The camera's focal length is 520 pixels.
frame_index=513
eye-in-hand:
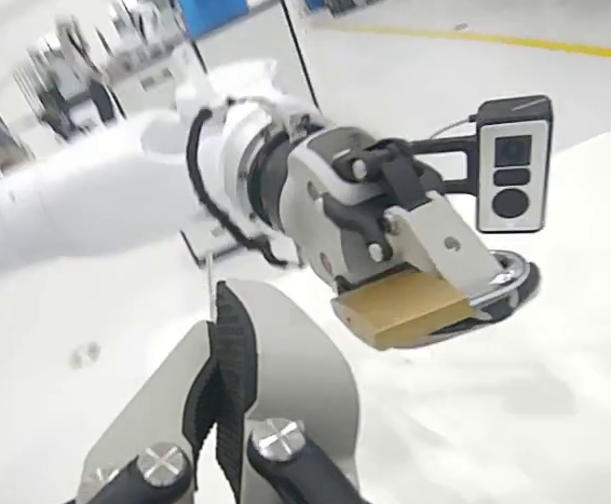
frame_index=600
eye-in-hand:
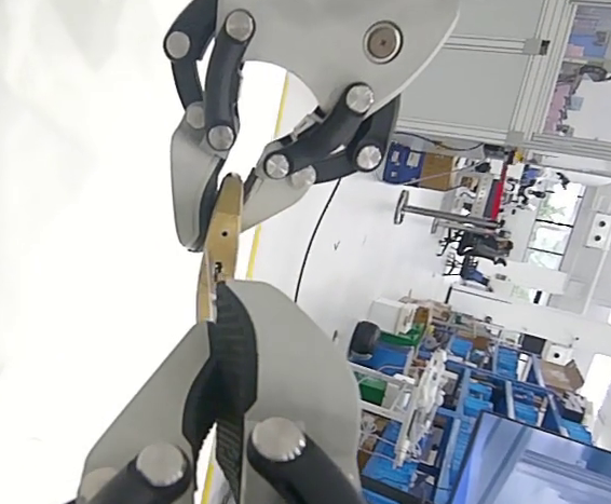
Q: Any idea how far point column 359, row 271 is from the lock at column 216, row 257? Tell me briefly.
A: Approximately 3.97 metres.
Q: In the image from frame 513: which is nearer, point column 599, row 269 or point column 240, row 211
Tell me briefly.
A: Point column 240, row 211, I think.
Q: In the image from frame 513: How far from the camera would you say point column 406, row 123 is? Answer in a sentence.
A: I'd estimate 2.97 metres.
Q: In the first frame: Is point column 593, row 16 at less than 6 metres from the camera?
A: yes
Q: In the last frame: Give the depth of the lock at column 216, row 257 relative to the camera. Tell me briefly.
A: Roughly 0.18 metres from the viewpoint.
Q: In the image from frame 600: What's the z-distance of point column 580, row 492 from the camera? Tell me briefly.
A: Roughly 2.04 metres.
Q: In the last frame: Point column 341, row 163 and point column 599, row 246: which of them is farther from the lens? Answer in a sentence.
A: It would be point column 599, row 246.
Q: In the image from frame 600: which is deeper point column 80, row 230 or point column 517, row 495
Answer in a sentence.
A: Point column 517, row 495 is deeper.
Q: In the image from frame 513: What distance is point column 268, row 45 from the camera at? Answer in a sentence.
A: I'd say 2.10 metres.
